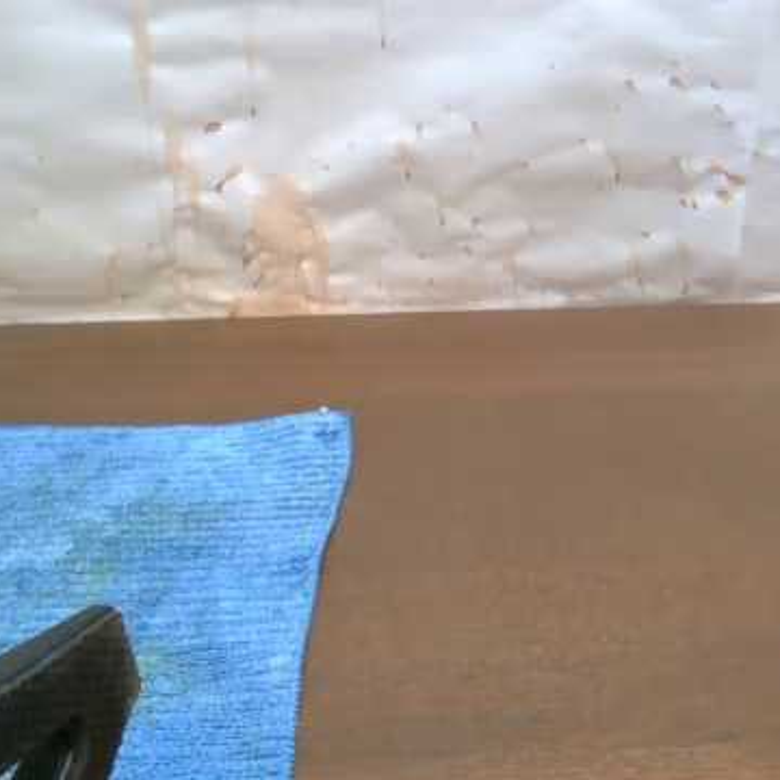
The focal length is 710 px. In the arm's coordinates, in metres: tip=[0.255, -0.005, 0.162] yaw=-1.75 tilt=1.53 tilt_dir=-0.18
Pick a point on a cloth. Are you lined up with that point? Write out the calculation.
Cloth: pixel (3, 527)
Going straight down, the gripper lands: below the image
Offset right in the image ≈ -0.254 m
Offset up in the image ≈ 0.209 m
Image right, in the arm's axes = (cos(yaw), sin(yaw)) = (cos(-1.75), sin(-1.75)) = (-0.178, -0.984)
Image up, in the arm's axes = (-sin(yaw), cos(yaw)) = (0.984, -0.178)
Move = offset right × image right + offset up × image up = -0.254 × (-0.178, -0.984) + 0.209 × (0.984, -0.178) = (0.251, 0.213) m
Goal = tip + move = (0.255, -0.005) + (0.251, 0.213) = (0.506, 0.208) m
Distance to move = √(0.251² + 0.213²) = 0.329 m
Lined up (within 0.02 m)? 0.329 ≥ 0.02, so no
